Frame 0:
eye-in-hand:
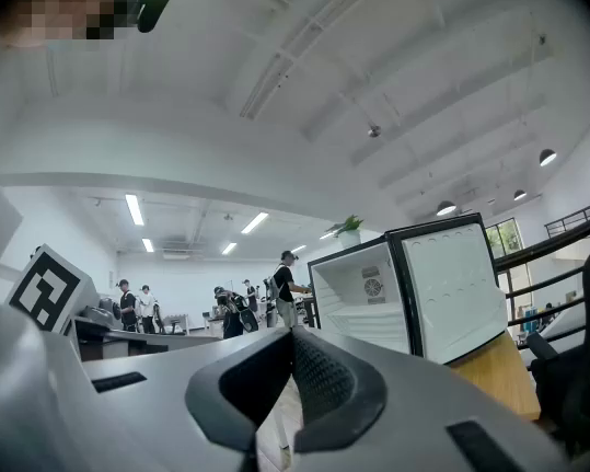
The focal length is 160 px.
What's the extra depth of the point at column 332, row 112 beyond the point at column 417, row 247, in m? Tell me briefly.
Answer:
About 1.86 meters further away.
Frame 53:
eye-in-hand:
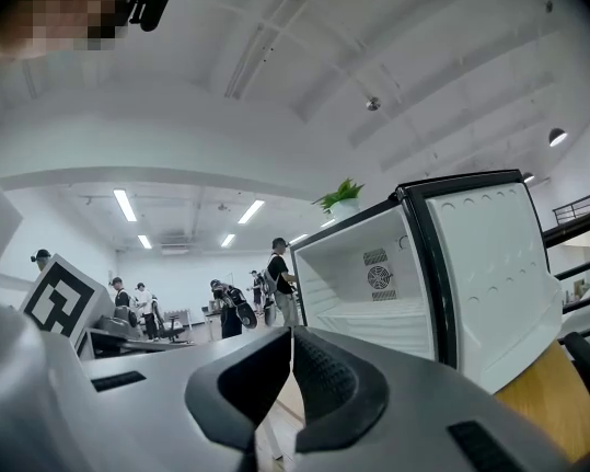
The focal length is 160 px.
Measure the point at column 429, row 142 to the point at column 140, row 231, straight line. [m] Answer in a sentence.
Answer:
I get 7.60 meters.
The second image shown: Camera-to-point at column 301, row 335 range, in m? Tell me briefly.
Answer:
About 0.09 meters.
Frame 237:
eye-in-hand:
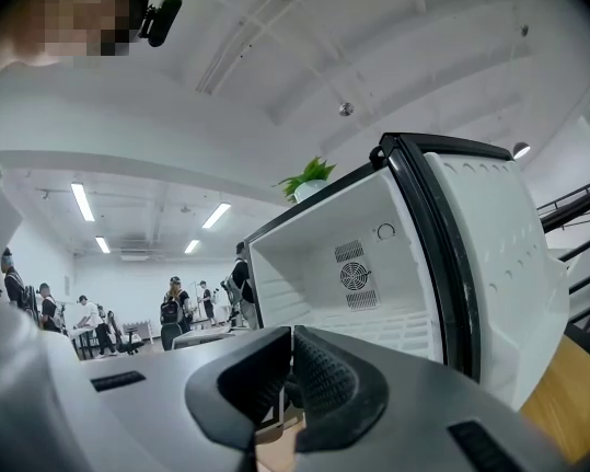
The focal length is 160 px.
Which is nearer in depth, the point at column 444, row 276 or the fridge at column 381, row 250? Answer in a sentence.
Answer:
The point at column 444, row 276 is nearer.
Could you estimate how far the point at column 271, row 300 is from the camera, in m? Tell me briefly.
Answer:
Somewhere near 0.42 meters.
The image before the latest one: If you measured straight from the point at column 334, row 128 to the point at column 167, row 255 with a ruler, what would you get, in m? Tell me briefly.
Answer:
Just about 5.61 meters.
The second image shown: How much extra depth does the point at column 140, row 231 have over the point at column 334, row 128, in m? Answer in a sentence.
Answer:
The point at column 140, row 231 sits 0.95 meters further back.
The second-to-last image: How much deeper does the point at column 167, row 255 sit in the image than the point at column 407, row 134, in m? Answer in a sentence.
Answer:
I'd say 1.63 meters.
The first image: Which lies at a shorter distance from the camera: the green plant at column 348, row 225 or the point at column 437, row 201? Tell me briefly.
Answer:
Closer: the green plant at column 348, row 225
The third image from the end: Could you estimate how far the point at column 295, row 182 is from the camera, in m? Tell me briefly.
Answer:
Looks like 2.14 meters.
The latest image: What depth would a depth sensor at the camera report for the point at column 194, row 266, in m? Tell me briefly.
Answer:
4.64 meters, roughly.
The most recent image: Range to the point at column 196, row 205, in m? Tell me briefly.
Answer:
Depth: 3.17 meters.
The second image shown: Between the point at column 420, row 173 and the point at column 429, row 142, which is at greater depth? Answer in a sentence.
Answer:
The point at column 420, row 173 is further away.
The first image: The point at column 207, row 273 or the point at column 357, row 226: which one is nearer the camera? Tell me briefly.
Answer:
Looks like the point at column 357, row 226.
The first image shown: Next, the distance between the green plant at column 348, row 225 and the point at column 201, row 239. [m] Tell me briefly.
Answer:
Just about 4.81 meters.
